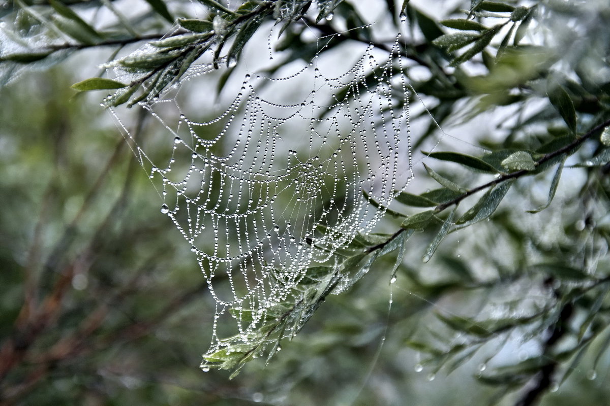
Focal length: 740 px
Q1. Need the narrow willow leaf at (463, 161)'s length. I need it in cm. Answer in JSON.
A1. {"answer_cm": 3.0}

